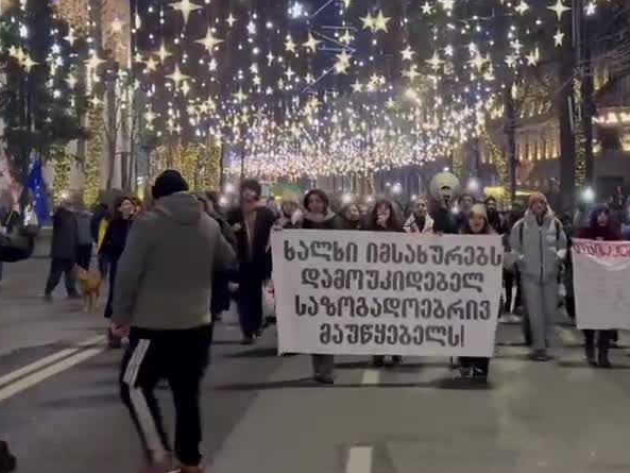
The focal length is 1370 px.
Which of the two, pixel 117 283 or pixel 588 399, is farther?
pixel 588 399

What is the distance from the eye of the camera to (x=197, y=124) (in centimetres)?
7418

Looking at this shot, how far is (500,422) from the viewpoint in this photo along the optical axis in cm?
1028

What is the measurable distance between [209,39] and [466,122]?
36.1 m

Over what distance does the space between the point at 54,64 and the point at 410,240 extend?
37.6 meters

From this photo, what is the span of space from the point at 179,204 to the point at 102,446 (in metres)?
2.21

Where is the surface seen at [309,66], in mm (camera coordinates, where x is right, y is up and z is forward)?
(-241, 8060, 65322)

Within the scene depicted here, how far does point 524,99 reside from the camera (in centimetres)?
5521

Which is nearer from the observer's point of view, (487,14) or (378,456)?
(378,456)

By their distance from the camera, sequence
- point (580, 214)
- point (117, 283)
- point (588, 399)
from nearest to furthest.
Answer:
point (117, 283), point (588, 399), point (580, 214)

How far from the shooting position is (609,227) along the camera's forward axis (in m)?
14.7

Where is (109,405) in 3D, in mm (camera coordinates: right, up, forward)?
(-1689, -1400, 11627)

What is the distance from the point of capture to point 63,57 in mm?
49688

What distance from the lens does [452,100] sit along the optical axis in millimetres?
62648

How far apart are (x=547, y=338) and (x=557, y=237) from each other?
120 cm

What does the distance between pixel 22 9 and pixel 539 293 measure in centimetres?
3645

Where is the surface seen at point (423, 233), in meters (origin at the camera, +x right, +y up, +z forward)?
(1.05, 0.03, 13.24)

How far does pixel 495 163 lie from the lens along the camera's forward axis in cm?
6598

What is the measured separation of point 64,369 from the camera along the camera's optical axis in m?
14.4

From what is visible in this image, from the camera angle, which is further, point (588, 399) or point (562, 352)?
point (562, 352)

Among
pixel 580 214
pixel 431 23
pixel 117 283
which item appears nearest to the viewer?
pixel 117 283

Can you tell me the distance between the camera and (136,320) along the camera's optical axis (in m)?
8.05

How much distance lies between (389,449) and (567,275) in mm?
9166
